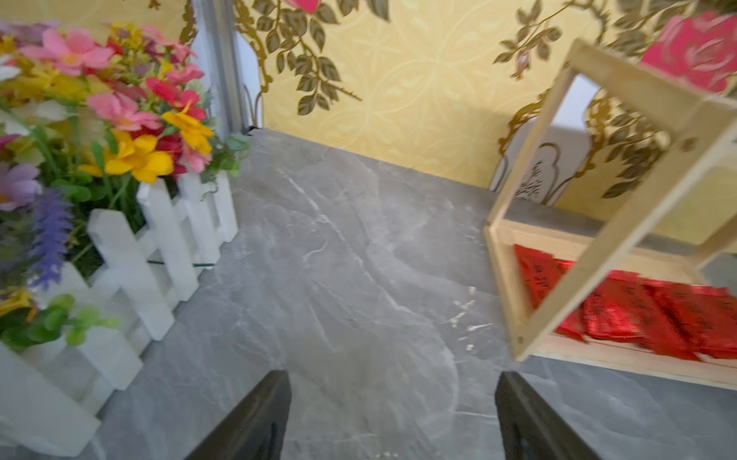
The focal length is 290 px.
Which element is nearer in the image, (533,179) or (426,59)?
(426,59)

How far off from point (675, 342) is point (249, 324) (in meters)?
0.41

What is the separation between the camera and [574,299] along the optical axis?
20.9cm

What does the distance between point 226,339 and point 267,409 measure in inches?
7.93

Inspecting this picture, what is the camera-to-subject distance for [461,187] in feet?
1.58

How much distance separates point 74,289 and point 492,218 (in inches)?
15.44

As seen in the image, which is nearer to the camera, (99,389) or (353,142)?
(99,389)

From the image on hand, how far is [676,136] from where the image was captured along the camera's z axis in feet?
0.48

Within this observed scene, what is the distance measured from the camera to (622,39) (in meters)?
0.35

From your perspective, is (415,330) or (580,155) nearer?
(415,330)

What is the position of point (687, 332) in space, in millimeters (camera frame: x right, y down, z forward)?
(325, 98, 274)

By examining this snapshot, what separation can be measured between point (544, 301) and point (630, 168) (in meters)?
0.39

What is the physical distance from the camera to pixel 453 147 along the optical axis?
0.49 metres

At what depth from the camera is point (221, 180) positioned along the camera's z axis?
286mm

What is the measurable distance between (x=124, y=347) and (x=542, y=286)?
0.35 meters

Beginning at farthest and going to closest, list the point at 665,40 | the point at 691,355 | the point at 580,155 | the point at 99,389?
the point at 580,155, the point at 665,40, the point at 691,355, the point at 99,389

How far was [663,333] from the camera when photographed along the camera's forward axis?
10.61 inches

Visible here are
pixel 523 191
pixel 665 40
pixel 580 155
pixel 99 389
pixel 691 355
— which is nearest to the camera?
pixel 99 389

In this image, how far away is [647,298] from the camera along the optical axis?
0.978 feet

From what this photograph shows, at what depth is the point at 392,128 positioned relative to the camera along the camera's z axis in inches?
19.37

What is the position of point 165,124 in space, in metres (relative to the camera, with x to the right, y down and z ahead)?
(-0.122, -0.060, 0.182)

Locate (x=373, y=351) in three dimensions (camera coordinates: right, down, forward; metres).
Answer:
(0.006, 0.103, 0.266)

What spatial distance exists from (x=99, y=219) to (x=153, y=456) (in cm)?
14.6
